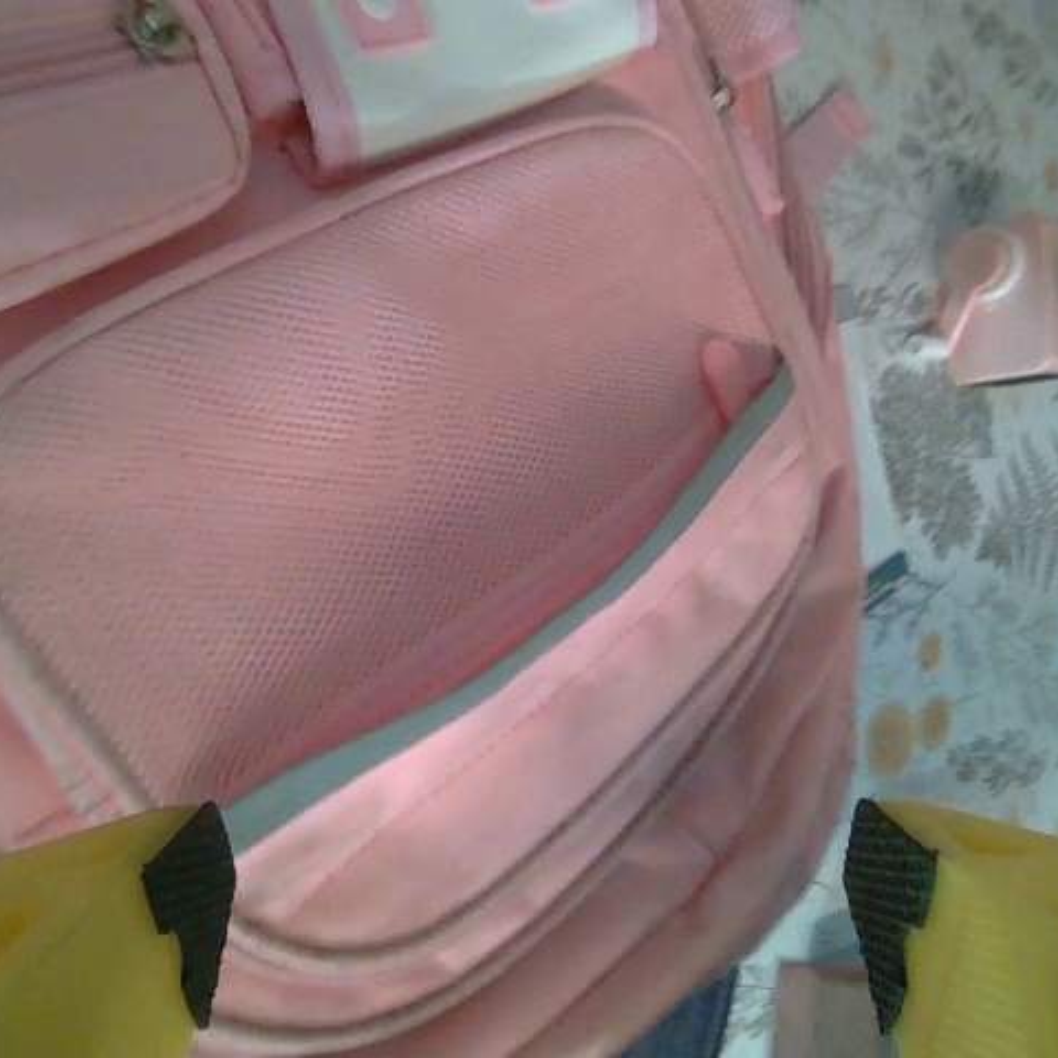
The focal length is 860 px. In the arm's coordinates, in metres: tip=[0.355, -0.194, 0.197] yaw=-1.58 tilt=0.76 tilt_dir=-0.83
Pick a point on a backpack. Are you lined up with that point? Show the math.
Backpack: at (331, 446)
Where the gripper would land if lowered vertically: (286, 729)
Error right in the picture ≈ 0.011 m
Error up in the picture ≈ 0.055 m
Picture right, in the arm's axes = (cos(yaw), sin(yaw)) = (cos(-1.58), sin(-1.58)) = (-0.009, -1.000)
Picture up, in the arm's axes = (-sin(yaw), cos(yaw)) = (1.000, -0.009)
Move = error right × picture right + error up × picture up = 0.011 × (-0.009, -1.000) + 0.055 × (1.000, -0.009) = (0.055, -0.011) m
Target = tip + move = (0.355, -0.194) + (0.055, -0.011) = (0.410, -0.205) m
Distance to move = √(0.055² + (-0.011)²) = 0.056 m
Lined up (within 0.02 m)? 0.056 ≥ 0.02, so no
